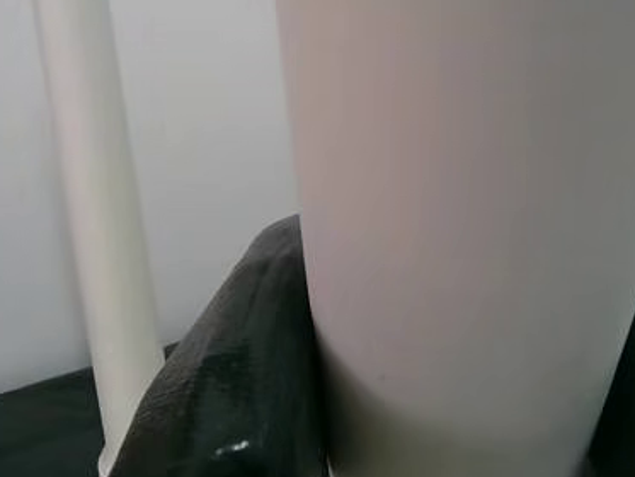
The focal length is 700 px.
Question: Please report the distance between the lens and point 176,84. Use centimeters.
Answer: Roughly 43.1 centimeters.

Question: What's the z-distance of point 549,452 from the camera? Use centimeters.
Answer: Roughly 6.6 centimeters.

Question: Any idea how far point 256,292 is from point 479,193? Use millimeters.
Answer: Roughly 27 millimeters.

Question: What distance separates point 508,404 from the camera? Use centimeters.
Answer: Roughly 6.1 centimeters.

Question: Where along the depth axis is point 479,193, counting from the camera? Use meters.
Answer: Roughly 0.052 meters.

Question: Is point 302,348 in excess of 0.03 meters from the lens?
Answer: Yes.

